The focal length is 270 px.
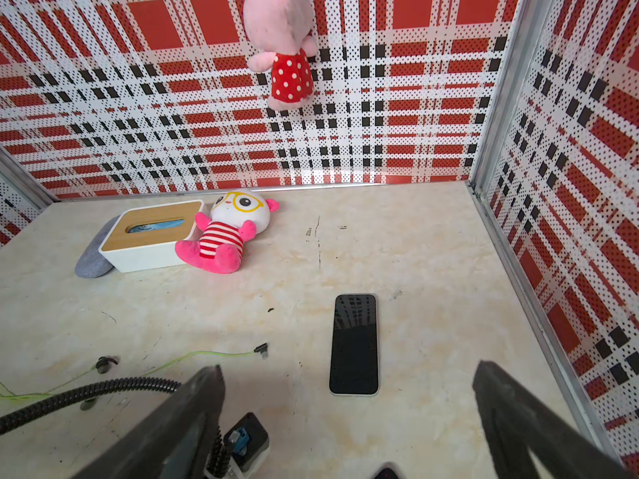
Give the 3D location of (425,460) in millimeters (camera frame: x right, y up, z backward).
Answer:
(129, -247, -313)

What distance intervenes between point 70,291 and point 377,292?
60.7 cm

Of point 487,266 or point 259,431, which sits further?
point 487,266

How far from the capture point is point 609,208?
0.31 meters

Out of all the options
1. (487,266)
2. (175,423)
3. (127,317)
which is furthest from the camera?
(127,317)

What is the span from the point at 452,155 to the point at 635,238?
409mm

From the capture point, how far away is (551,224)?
419 mm

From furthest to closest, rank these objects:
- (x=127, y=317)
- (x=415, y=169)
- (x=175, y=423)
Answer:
(x=415, y=169), (x=127, y=317), (x=175, y=423)

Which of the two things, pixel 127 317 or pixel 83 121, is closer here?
pixel 127 317

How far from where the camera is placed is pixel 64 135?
721 mm

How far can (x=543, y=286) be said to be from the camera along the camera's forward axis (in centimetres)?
44.6

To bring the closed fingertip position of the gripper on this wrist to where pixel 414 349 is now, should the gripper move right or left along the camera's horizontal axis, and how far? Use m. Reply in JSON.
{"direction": "right", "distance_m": 0.137}

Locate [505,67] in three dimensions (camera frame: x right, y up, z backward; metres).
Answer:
(0.365, 0.316, -0.487)

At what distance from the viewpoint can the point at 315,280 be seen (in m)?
0.51

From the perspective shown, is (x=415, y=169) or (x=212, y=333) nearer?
(x=212, y=333)

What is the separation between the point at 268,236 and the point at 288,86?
28.4 centimetres

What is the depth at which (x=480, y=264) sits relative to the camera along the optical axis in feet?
1.56

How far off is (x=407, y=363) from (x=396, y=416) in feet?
0.22

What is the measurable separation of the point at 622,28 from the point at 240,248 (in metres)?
0.63

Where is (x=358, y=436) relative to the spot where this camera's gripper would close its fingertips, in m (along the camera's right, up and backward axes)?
(0.041, -0.185, -0.247)

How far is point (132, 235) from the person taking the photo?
572 millimetres

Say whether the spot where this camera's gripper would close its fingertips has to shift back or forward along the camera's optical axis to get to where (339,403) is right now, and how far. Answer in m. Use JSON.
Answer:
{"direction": "forward", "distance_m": 0.275}

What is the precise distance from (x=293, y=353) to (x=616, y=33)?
586 millimetres

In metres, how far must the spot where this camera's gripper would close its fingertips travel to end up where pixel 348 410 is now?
0.32

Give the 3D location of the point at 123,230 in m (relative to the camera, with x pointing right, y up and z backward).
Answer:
(-0.396, 0.018, -0.590)

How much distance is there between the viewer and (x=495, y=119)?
542mm

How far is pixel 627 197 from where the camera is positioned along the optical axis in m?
0.29
